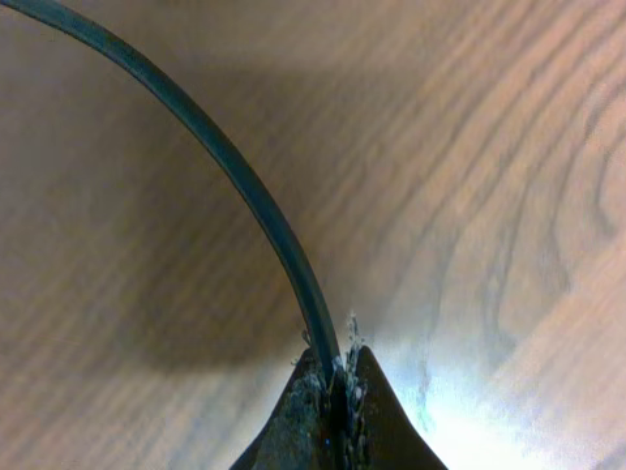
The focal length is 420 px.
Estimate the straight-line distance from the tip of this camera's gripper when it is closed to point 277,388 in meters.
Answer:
0.039

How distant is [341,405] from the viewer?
0.075 metres

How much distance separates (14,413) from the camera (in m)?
0.125

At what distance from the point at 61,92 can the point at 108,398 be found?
92mm

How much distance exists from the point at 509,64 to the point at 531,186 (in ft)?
0.133

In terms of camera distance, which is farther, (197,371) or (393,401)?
(197,371)

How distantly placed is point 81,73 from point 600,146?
167 mm

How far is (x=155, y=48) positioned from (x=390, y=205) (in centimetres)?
8.7

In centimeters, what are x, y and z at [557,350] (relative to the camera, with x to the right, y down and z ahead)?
(7.9, 3.7, 13.3)

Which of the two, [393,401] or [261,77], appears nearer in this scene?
[393,401]

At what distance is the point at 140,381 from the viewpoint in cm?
12.7

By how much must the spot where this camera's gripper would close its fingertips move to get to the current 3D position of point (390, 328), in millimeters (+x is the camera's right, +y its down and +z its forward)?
(21, -5, 36)

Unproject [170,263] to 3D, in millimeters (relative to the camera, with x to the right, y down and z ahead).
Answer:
(-43, 8, 128)

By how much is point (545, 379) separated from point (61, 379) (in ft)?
0.487

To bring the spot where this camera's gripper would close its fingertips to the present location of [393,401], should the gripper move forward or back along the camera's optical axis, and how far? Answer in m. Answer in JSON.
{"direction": "back", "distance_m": 0.026}

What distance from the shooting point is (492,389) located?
132 millimetres

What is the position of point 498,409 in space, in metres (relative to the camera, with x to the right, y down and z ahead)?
(0.059, 0.055, 0.132)

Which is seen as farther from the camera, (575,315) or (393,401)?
(575,315)

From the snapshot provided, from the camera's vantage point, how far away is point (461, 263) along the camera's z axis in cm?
13.3

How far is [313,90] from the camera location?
0.132 m

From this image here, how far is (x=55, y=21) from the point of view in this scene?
12.8cm

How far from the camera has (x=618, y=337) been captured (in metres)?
0.135

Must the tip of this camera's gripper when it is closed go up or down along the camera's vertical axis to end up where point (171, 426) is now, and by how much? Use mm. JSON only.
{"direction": "down", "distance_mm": 22}

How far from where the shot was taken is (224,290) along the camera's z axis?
129 millimetres
